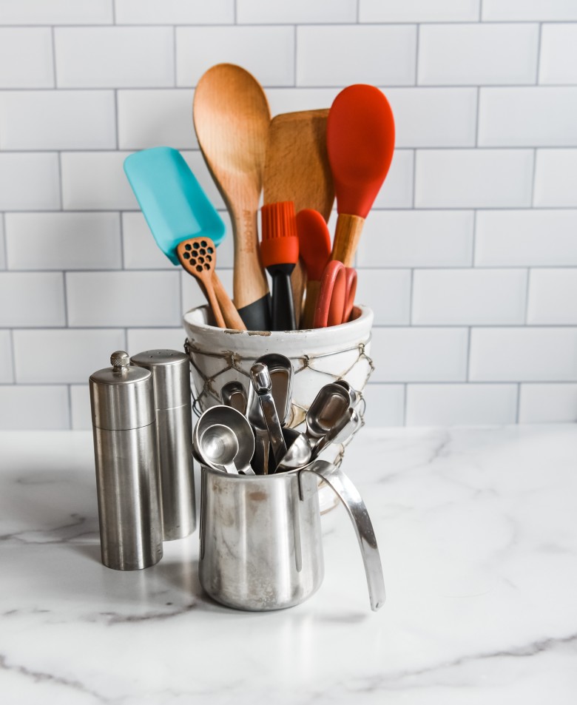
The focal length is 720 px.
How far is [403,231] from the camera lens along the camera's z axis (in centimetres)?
100

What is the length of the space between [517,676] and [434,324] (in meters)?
0.56

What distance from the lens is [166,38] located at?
0.94 m

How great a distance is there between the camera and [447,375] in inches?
41.4

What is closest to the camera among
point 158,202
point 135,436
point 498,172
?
point 135,436

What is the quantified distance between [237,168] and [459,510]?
1.56 feet

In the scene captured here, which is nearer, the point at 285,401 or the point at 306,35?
the point at 285,401

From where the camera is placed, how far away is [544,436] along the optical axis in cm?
103

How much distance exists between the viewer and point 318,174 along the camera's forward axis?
0.87 meters

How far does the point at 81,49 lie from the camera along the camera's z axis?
0.94 m

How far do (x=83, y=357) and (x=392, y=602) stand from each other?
588mm

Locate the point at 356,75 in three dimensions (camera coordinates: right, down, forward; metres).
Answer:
(0.09, -0.36, 0.95)

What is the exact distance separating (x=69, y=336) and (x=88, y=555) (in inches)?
15.5

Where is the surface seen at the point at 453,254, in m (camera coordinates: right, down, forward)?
(0.23, -0.14, 1.01)

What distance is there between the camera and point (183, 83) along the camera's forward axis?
0.95m

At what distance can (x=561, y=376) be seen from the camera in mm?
1063

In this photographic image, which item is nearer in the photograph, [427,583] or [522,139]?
[427,583]

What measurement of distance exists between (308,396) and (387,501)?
0.18 m

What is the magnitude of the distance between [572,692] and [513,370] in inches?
22.8

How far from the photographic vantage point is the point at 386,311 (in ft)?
3.36

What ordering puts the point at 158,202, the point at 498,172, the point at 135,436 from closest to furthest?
1. the point at 135,436
2. the point at 158,202
3. the point at 498,172

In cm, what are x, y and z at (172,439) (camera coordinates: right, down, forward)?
(-12, 9, 73)
